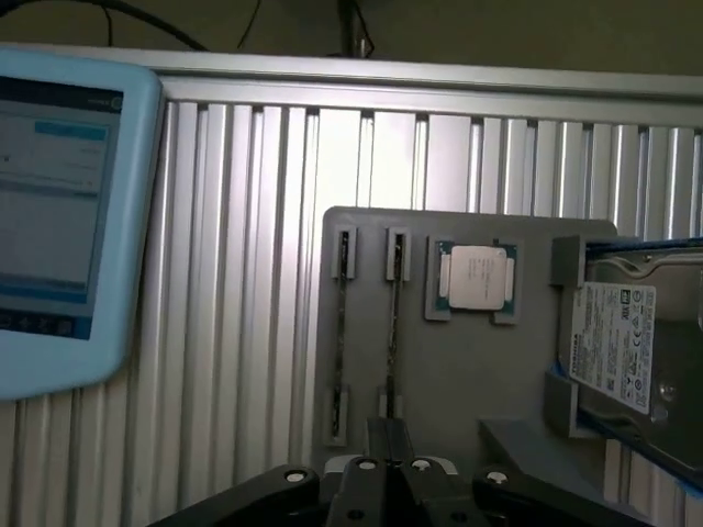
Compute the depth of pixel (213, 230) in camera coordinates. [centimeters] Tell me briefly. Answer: Along the camera's viewing axis, pixel (213, 230) is 31.2 cm out.
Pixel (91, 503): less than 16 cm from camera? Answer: No
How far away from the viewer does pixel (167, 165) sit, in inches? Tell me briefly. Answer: Pixel (167, 165) sits 12.2 in from the camera.
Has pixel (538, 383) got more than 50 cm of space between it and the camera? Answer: No
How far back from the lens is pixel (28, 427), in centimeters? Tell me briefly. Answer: Pixel (28, 427) is at a depth of 31.1 cm.
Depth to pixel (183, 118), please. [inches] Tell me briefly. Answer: The estimated depth of pixel (183, 118) from the camera is 12.3 in.
